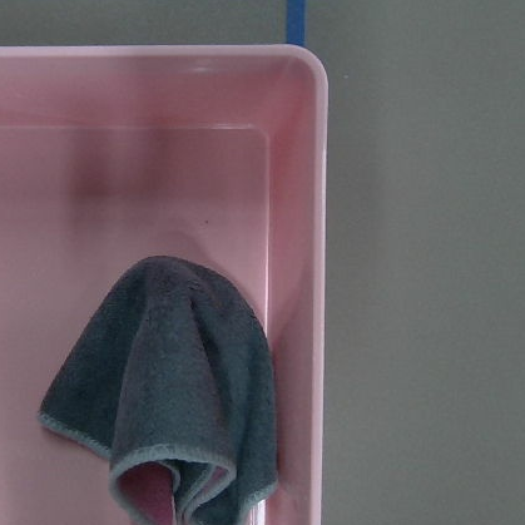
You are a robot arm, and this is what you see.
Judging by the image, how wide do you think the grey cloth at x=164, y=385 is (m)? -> About 0.13 m.
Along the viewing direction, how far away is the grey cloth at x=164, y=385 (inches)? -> About 10 in.
